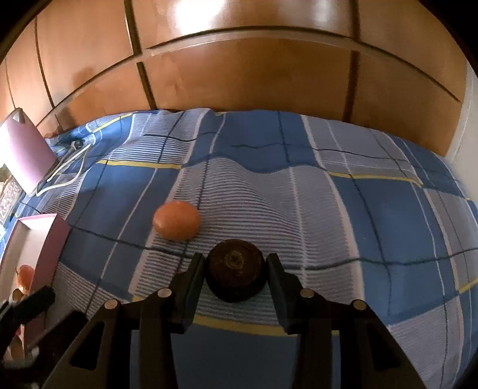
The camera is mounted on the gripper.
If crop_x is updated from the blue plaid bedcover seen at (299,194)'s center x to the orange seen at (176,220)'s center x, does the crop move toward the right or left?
left
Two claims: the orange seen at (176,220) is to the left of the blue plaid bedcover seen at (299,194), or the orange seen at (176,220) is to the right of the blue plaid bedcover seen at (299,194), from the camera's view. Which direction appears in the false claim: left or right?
right
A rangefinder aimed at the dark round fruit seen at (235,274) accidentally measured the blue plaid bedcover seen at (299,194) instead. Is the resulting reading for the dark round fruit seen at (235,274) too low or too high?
too high
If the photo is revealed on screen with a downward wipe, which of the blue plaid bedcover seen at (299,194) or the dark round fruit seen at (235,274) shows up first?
the blue plaid bedcover
